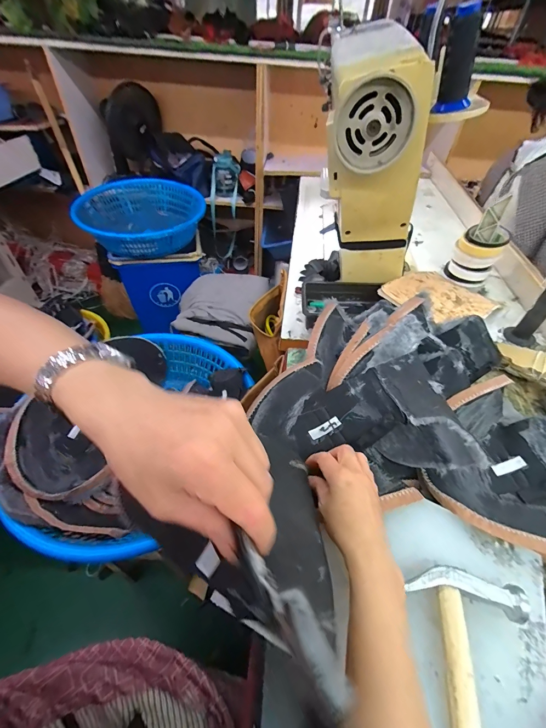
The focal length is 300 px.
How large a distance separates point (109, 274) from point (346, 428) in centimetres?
172.6

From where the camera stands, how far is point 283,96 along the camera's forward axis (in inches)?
52.34

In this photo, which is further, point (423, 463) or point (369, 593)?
point (423, 463)

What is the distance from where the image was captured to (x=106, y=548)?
505 mm

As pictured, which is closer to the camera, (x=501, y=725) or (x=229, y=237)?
(x=501, y=725)

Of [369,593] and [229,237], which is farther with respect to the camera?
[229,237]

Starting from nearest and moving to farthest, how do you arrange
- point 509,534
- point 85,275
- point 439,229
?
1. point 509,534
2. point 439,229
3. point 85,275

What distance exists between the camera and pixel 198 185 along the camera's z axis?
1532mm

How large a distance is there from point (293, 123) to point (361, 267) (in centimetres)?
123.2

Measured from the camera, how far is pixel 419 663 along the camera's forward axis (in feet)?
0.897

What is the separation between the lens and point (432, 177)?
4.040 feet

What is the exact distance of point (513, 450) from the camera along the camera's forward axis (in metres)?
0.425

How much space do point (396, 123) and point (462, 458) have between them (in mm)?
476

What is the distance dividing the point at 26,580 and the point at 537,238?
179.7 centimetres

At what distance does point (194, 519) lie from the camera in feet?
0.555

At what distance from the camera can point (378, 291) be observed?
651 millimetres

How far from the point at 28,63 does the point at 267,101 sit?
5.079 feet

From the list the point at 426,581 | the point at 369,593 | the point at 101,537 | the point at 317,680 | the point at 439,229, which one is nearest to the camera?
the point at 317,680

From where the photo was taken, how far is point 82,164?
6.585 ft

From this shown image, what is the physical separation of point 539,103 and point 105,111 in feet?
5.419

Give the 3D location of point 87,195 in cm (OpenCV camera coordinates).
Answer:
(-85.8, -78.2, 141.2)

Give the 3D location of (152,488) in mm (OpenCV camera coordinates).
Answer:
(-64, 66, 160)

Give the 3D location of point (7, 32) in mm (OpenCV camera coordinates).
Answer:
(-1433, -1791, 1643)
